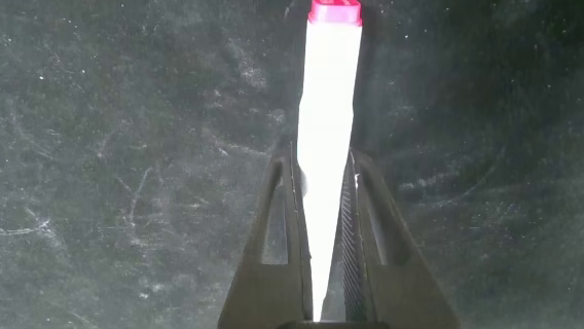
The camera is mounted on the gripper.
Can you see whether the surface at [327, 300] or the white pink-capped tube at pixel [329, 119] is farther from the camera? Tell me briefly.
It would be the surface at [327, 300].
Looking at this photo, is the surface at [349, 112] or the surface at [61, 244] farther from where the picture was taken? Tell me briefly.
The surface at [61, 244] is deeper.
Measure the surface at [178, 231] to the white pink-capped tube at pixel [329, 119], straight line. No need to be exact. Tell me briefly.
It comes to 8 centimeters.
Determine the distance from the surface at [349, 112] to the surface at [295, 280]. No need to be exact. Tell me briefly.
Estimated: 5 centimeters.
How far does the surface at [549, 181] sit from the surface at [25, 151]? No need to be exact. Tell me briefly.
My estimate is 19 centimeters.
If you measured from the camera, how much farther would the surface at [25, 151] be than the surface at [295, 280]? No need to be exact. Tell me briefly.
I'd say 4 centimeters.
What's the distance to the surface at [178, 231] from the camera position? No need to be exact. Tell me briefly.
The surface at [178, 231] sits about 14 centimeters away.
